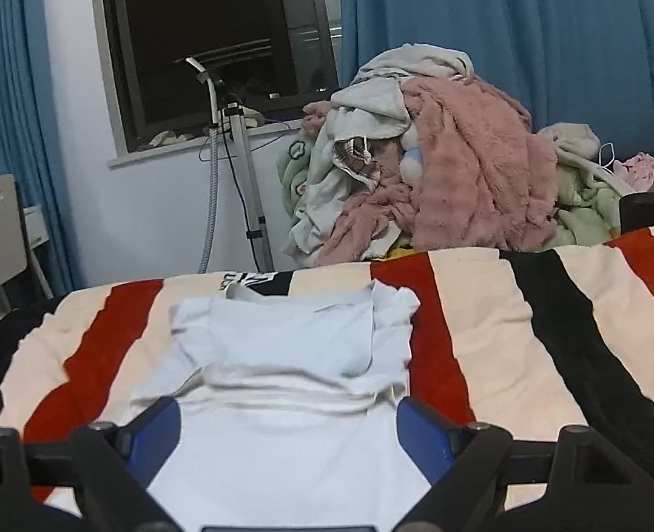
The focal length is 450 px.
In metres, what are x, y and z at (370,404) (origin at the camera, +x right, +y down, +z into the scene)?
(0.040, 0.122, 0.385)

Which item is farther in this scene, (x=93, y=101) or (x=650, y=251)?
(x=93, y=101)

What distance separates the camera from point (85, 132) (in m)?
1.74

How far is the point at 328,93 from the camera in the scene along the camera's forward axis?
1761 mm

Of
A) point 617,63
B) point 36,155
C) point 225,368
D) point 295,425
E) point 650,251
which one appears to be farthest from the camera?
point 36,155

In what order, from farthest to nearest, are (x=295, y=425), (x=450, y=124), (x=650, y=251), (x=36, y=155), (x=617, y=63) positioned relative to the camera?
(x=36, y=155), (x=617, y=63), (x=450, y=124), (x=650, y=251), (x=295, y=425)

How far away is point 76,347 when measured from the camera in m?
0.53

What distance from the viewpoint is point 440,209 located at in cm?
108.7

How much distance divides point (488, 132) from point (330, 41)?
0.91 m

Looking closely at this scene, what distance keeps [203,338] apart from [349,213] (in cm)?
84.2

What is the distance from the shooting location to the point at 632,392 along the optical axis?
1.202 feet

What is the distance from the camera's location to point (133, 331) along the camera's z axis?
1.887ft

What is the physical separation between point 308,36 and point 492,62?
29.65 inches

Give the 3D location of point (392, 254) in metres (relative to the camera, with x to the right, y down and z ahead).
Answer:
(0.186, -0.033, 1.264)

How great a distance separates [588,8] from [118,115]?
2060 millimetres

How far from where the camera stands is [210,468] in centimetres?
32.5

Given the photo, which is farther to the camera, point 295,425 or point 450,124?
point 450,124

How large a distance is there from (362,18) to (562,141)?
833 millimetres

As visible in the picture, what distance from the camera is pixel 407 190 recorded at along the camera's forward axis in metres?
1.22

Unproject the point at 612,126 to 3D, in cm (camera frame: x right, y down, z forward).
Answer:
(121.0, -60.3, 154.8)

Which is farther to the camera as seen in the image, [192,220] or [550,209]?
[192,220]

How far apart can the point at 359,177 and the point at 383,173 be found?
7.3 centimetres

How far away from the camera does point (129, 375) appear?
1.588 feet
